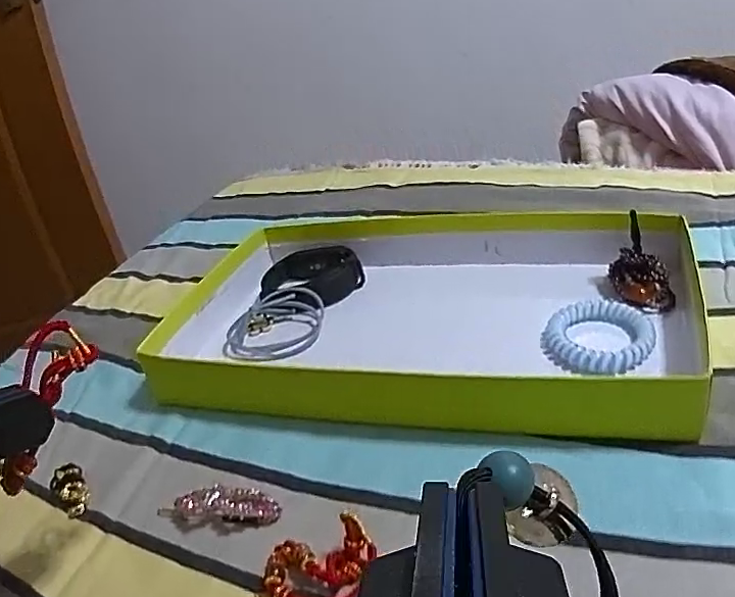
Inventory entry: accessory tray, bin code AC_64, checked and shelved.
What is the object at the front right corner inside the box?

It is a light blue coiled hair tie.

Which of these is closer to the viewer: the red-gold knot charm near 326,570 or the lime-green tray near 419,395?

the red-gold knot charm

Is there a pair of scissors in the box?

No, there isn't.

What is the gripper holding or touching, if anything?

It is holding a black cord or hair tie with a teal bead on it.

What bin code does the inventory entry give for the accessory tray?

The bin code given is AC_64.

